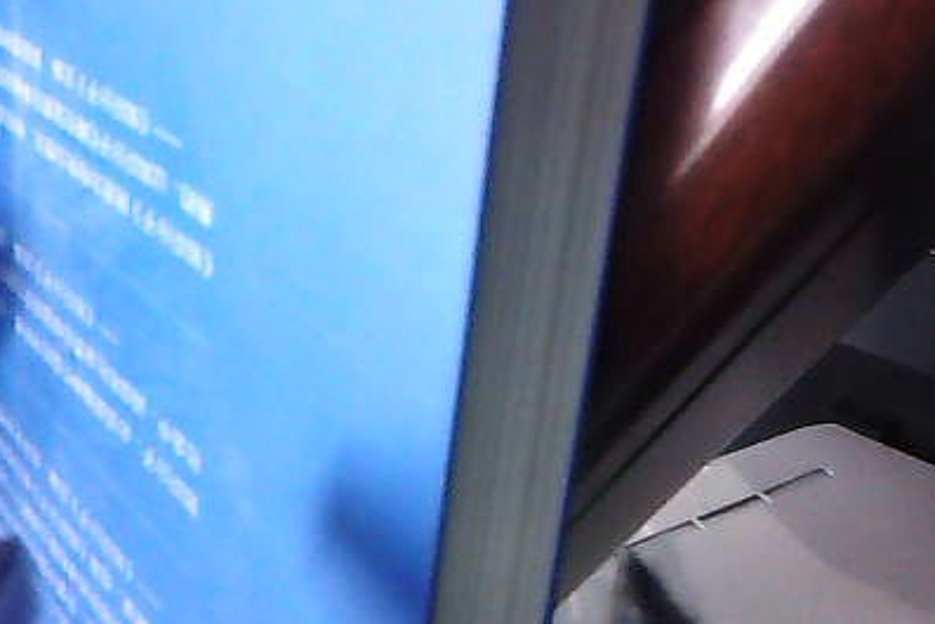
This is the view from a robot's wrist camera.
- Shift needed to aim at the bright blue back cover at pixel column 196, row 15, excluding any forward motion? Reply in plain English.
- Correction is 16 mm left and 51 mm up.
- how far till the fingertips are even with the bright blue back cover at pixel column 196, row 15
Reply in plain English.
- 35 mm along the approach axis.
